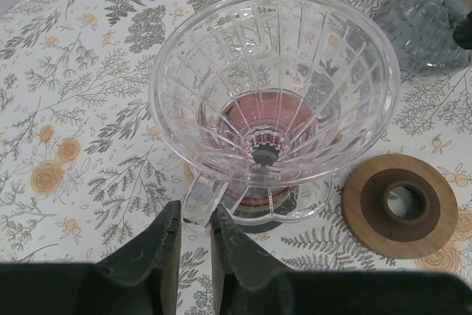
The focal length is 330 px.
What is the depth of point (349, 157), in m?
0.130
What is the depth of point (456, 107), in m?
0.340
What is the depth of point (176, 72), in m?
0.159
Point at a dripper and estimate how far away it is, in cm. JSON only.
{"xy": [273, 90], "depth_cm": 18.0}
